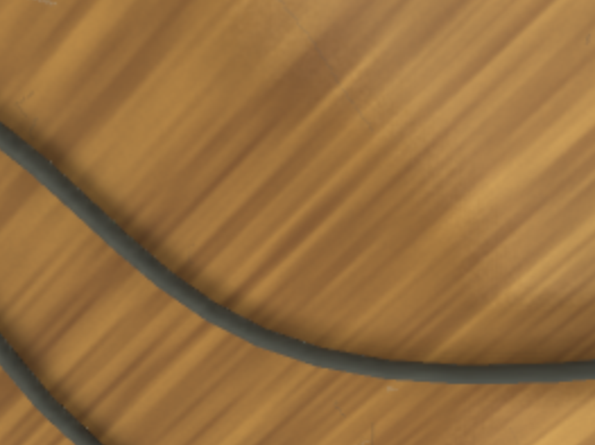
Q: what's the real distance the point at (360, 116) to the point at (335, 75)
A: 0.7 centimetres.
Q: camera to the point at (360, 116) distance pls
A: 13.5 centimetres.
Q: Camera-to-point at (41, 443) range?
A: 15.8 centimetres.
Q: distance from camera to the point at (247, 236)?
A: 14.2 centimetres.
